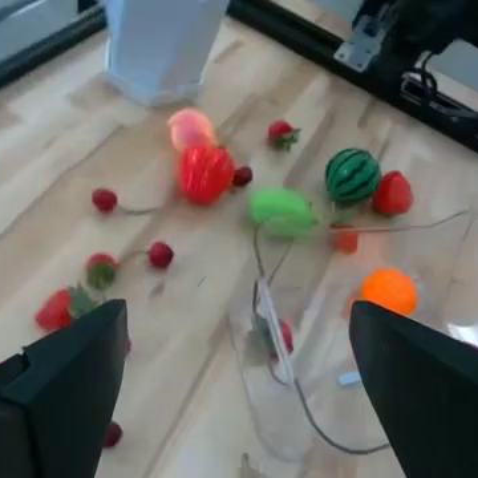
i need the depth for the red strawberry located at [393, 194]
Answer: 48.8 centimetres.
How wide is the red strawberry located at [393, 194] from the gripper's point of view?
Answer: 4.2 centimetres.
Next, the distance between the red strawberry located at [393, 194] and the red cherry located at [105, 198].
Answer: 32.0 centimetres.
